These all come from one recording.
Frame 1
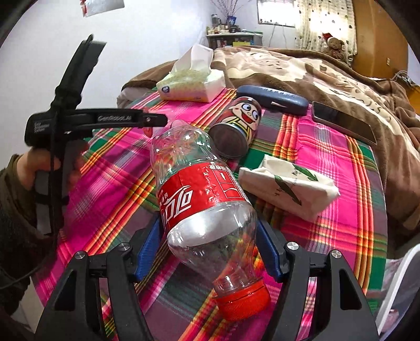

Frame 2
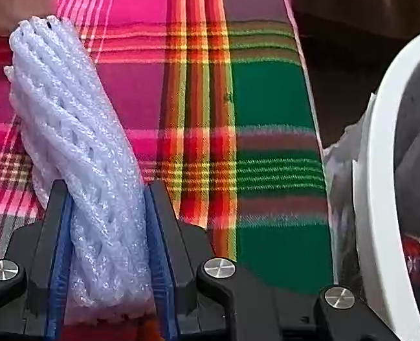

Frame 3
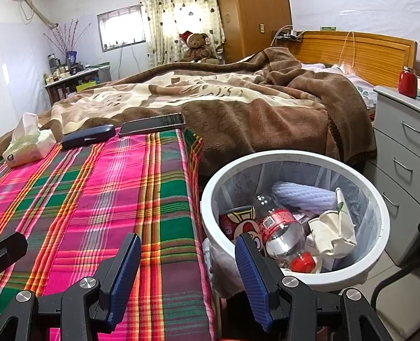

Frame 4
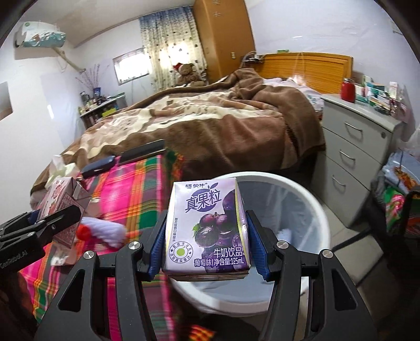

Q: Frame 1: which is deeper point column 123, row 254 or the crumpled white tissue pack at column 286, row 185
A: Probably the crumpled white tissue pack at column 286, row 185.
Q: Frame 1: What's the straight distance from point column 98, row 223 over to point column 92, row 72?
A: Around 1.320 m.
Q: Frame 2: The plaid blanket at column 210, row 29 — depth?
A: 0.190 m, roughly.
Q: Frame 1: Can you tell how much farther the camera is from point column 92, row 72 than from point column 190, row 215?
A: 0.750 m behind.
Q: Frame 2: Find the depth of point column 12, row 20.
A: 0.163 m, roughly.
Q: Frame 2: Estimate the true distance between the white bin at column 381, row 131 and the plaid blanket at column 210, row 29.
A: 0.097 m
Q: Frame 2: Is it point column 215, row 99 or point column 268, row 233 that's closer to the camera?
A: Point column 268, row 233 is the nearer one.
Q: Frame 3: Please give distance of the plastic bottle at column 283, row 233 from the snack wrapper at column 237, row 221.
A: Roughly 0.065 m in a straight line.
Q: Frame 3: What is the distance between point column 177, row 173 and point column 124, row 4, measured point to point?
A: Roughly 2.835 m in a straight line.
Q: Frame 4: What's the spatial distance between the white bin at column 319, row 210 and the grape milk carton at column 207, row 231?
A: roughly 0.198 m
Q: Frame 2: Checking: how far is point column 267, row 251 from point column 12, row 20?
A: approx 0.152 m
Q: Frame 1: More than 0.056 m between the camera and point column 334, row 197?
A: Yes
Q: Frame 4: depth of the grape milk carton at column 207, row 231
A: The grape milk carton at column 207, row 231 sits about 0.092 m away.
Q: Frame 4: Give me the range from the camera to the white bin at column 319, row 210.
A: Roughly 0.194 m.
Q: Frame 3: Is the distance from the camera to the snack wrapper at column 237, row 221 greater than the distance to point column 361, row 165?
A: No
